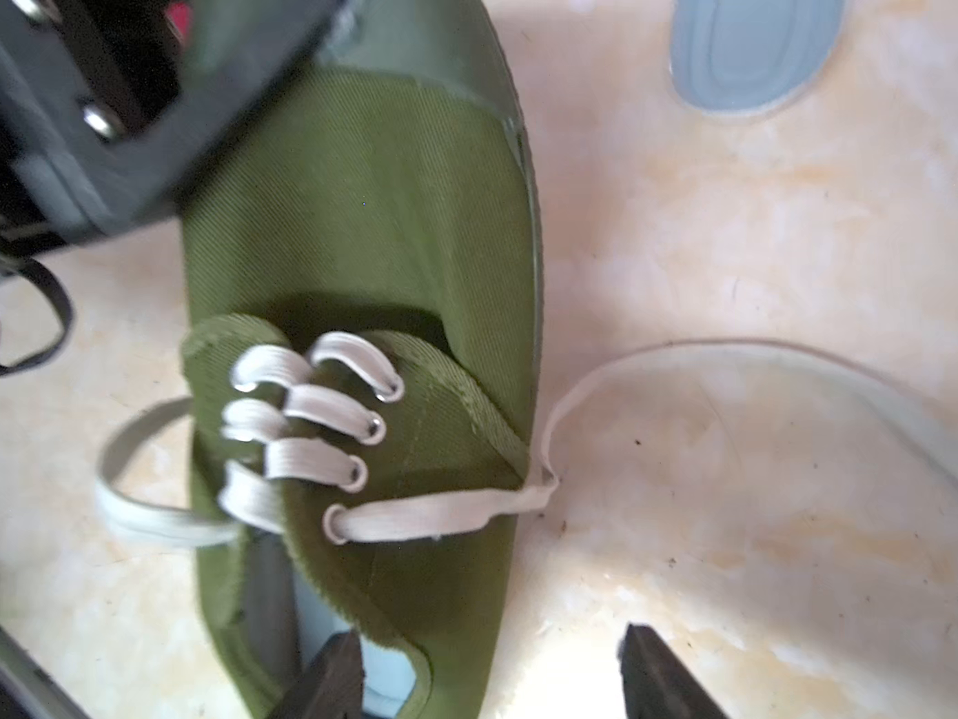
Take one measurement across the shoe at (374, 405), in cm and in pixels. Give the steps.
Physical span ≈ 10.4 cm
Edges: (185, 373), (530, 432)
Span in pixels = √((530 − 185)² + (432 − 373)²) = 350 px
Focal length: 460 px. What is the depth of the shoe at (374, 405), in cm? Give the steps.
Depth = focal length × physical span ÷ span in pixels = 460 × 10.4 ÷ 350 = 13.7 cm
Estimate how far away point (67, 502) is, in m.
0.319
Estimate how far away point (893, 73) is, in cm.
18.6
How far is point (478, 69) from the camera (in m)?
0.123
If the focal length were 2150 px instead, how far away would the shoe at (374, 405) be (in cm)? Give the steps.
Depth = focal length × physical span ÷ span in pixels = 2150 × 10.4 ÷ 350 = 63.9 cm
